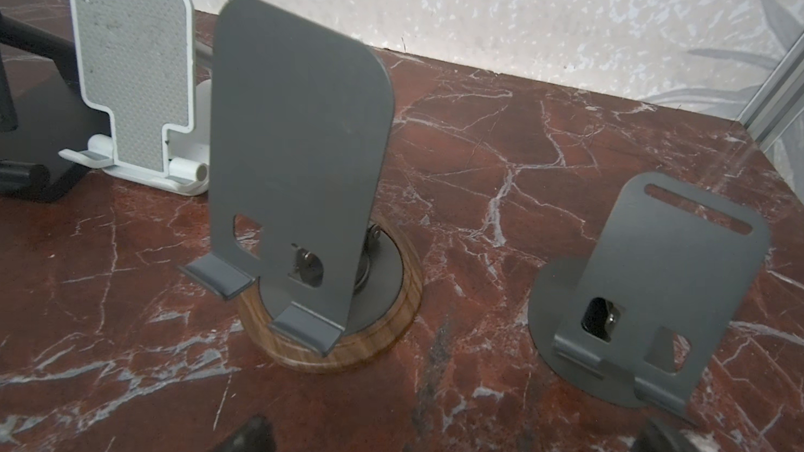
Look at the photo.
<question>Straight-line distance, gripper fingertips to the grey phone stand at pixel (657, 292) in mm?</question>
<answer>108 millimetres</answer>
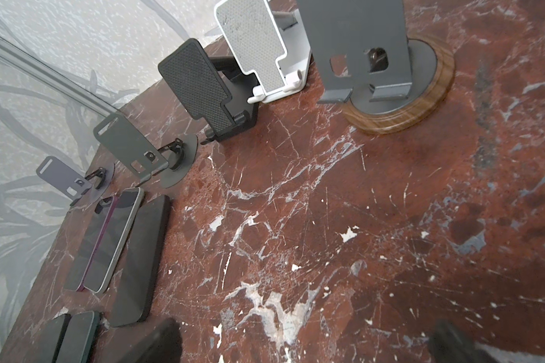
<question>Straight-line distance, gripper fingertips to the grey phone stand at pixel (121, 138) in mm?</question>
<answer>338 millimetres</answer>
